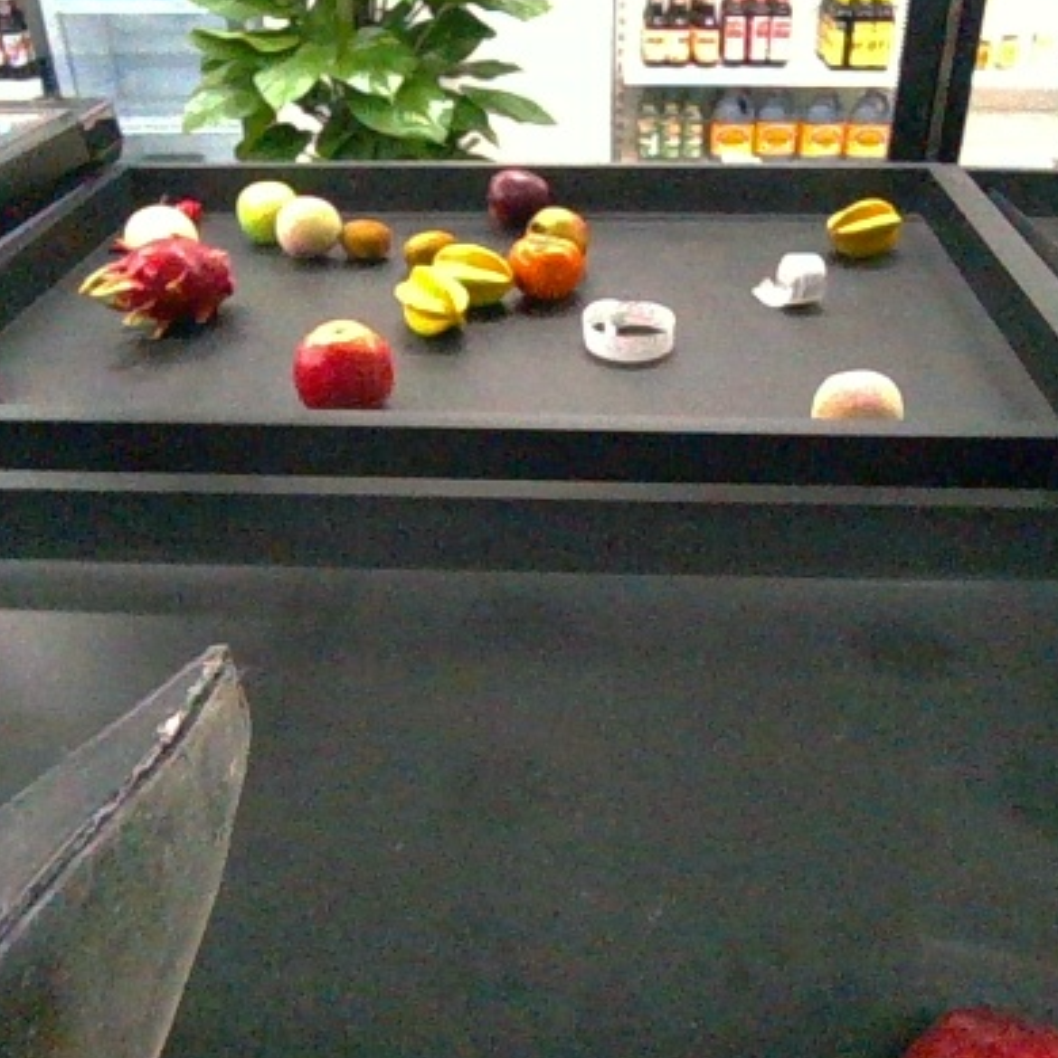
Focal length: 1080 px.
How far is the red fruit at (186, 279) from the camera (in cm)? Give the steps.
Actual size: about 13.2 cm
Endpoints: (110, 303), (229, 266)
Size in the image = sqrt((229 - 110)^2 + (303 - 266)^2) = 125 px
Distance from the camera = focal length * actual size / size in the image = 1080 * 13.2 / 125 = 114.0 cm
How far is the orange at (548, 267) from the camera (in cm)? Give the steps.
Actual size: about 8.5 cm
Endpoints: (511, 267), (584, 267)
Size in the image = 584 - 511 = 73 px
Distance from the camera = focal length * actual size / size in the image = 1080 * 8.5 / 73 = 125.8 cm
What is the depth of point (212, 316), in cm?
121.4
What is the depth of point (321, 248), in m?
1.362
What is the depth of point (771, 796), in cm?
64.5
